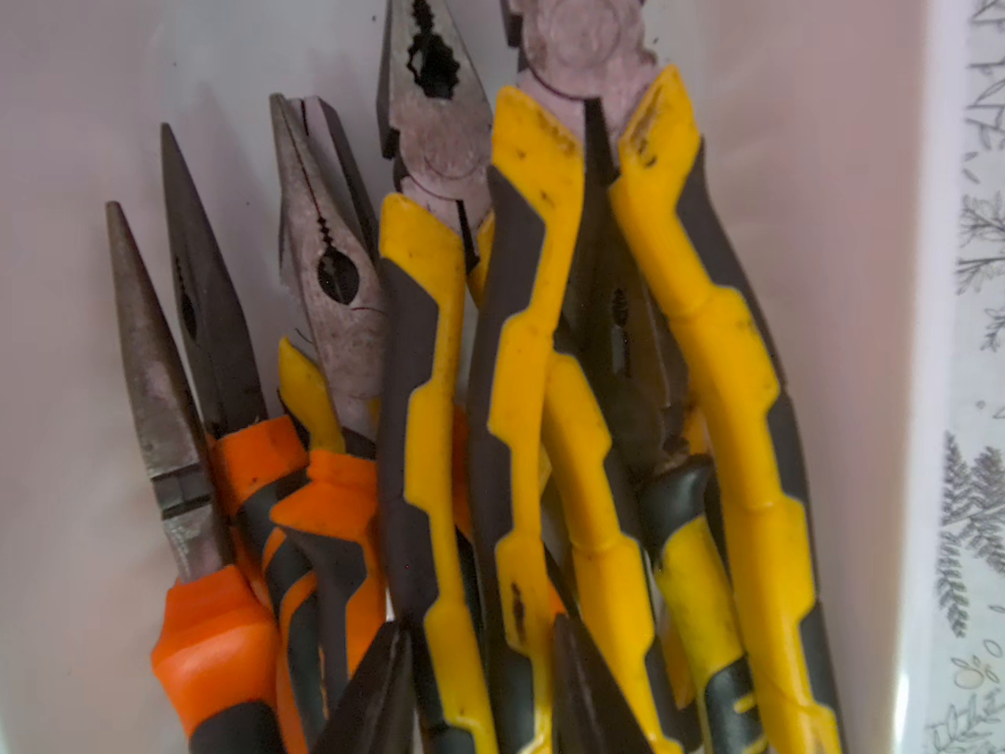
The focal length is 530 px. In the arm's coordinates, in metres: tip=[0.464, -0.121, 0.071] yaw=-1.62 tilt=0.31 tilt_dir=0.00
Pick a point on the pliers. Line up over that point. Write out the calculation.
Pliers: at (593, 110)
Where the gripper would land: (499, 637)
Offset right in the image: about 0.015 m
Offset up in the image: about 0.086 m
Image right, in the arm's axes = (cos(yaw), sin(yaw)) = (cos(-1.62), sin(-1.62)) = (-0.049, -0.999)
Image up, in the arm's axes = (-sin(yaw), cos(yaw)) = (0.999, -0.049)
Move = offset right * image right + offset up * image up = 0.015 * (-0.049, -0.999) + 0.086 * (0.999, -0.049) = (0.085, -0.019) m
Goal = tip + move = (0.464, -0.121) + (0.085, -0.019) = (0.549, -0.140) m
Distance to move = sqrt(0.085^2 + (-0.019)^2) = 0.087 m
Lined up to begin with (within 0.02 m)? 0.087 >= 0.02, so no
